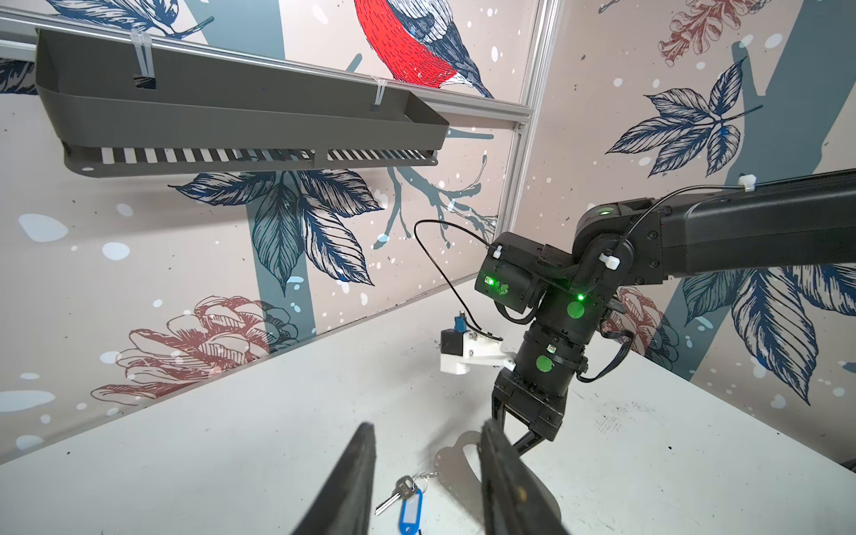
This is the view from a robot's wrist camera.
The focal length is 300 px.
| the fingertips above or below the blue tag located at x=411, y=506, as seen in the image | above |
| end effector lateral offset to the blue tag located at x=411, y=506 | 17 mm left |
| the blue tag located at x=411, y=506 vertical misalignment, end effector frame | 305 mm down |
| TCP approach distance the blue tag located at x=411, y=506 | 128 mm |
